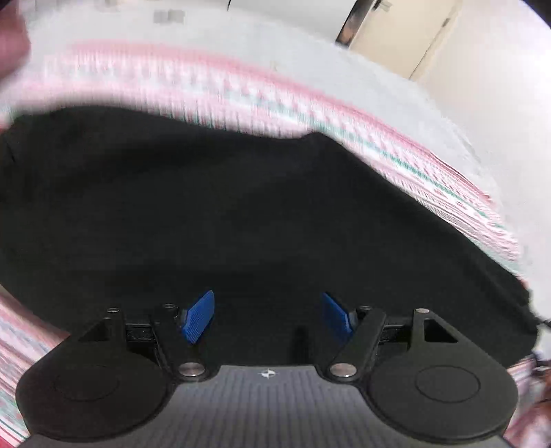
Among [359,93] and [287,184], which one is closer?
[287,184]

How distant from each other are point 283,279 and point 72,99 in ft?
1.248

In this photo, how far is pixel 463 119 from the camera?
1.309 meters

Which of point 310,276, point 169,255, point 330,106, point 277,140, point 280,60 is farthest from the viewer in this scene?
point 280,60

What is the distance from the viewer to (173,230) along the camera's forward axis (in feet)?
0.551

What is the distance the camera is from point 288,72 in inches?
18.70

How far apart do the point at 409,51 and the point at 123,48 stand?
227.3 cm

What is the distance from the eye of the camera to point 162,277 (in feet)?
0.490

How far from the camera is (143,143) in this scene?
0.189 metres

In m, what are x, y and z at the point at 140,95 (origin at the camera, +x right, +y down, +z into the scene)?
(-0.184, -0.197, 0.289)

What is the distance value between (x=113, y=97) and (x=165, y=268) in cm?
28.8

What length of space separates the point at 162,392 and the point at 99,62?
54.1 centimetres

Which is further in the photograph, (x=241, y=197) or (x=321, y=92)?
(x=321, y=92)

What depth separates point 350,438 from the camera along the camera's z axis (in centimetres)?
3.8

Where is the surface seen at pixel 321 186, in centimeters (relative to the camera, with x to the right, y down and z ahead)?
(4.6, -4.6, 22.9)

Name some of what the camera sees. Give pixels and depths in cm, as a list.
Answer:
- cream door (406, 34): 145.0 cm
- pale grey bedcover (344, 65): 68.0 cm

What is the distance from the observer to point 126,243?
0.152 meters

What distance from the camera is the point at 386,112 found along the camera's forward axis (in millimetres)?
539
